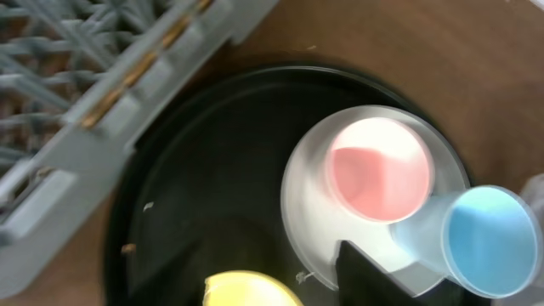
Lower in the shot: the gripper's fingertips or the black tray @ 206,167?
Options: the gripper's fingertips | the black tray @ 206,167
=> the gripper's fingertips
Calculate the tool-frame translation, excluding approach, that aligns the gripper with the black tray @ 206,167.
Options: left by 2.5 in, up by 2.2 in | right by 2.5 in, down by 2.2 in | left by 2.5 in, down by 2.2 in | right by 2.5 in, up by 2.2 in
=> left by 2.5 in, down by 2.2 in
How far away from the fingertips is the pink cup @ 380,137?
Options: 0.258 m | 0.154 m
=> 0.154 m
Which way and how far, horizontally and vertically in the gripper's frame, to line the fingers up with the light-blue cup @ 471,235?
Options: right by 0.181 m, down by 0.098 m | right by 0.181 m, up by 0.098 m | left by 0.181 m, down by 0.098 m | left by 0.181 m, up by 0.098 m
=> right by 0.181 m, down by 0.098 m
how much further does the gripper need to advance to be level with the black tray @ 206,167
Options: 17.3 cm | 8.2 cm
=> 17.3 cm
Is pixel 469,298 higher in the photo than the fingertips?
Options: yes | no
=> no
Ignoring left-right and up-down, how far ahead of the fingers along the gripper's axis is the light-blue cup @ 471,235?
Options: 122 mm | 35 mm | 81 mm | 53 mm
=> 122 mm
